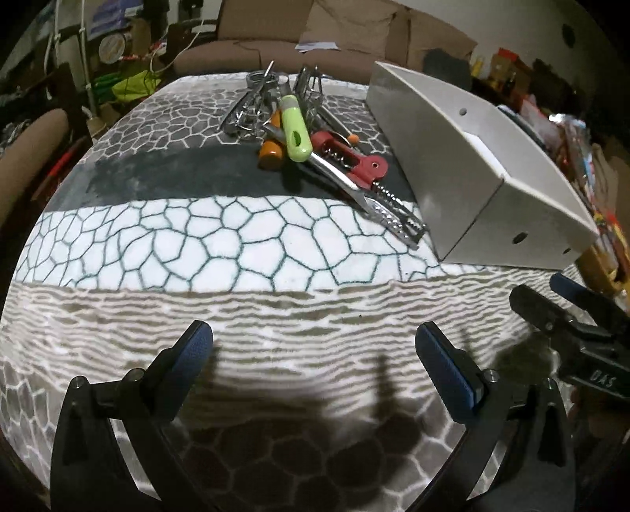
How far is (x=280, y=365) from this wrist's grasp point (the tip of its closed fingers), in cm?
3.8

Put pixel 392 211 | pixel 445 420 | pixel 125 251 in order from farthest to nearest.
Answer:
1. pixel 392 211
2. pixel 125 251
3. pixel 445 420

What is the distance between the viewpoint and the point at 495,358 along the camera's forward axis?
0.507 feet

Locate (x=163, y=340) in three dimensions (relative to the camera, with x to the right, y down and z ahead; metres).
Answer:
(-0.097, 0.055, 0.128)

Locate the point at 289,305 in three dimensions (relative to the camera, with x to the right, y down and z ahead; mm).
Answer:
(-16, 34, 160)

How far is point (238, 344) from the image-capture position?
13.8 cm

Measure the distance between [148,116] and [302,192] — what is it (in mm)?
330

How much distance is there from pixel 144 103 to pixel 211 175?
0.340 metres

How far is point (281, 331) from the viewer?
149 millimetres

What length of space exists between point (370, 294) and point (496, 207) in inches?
4.63

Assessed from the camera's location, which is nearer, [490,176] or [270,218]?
[490,176]

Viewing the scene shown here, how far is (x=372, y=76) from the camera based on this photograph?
37.1cm

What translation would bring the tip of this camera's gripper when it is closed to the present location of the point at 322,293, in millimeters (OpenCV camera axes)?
(6, -7, 38)

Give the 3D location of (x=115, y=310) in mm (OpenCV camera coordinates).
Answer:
(-144, 40, 129)

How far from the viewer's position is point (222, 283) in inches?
6.29

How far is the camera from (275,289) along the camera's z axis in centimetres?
16.5

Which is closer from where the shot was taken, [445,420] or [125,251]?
[445,420]

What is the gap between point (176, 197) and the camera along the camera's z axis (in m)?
0.198

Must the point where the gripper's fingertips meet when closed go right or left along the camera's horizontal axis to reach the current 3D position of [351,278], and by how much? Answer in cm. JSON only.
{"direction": "right", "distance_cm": 2.8}

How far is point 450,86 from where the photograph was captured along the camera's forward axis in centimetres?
36.2

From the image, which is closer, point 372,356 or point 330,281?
point 372,356

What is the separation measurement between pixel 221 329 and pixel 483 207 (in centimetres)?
20.5

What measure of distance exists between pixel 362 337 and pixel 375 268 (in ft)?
0.193

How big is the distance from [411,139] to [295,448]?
0.323 m

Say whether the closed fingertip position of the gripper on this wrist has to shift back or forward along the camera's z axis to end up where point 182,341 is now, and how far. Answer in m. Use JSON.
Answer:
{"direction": "back", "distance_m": 0.045}

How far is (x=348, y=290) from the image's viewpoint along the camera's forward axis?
174mm

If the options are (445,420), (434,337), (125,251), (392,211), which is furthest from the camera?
(392,211)
